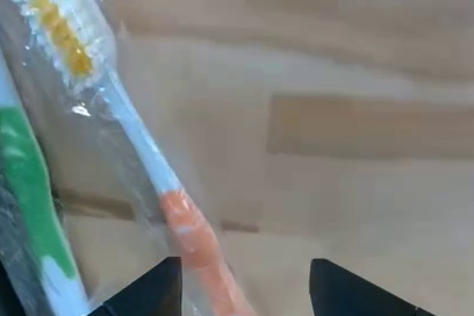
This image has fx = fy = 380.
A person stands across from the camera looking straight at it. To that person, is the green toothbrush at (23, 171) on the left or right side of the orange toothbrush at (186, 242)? Right
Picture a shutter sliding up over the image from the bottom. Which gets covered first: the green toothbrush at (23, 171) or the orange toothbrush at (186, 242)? The orange toothbrush
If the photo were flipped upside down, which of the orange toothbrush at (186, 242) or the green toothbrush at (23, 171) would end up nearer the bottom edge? The green toothbrush
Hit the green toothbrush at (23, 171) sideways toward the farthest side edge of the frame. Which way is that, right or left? Right
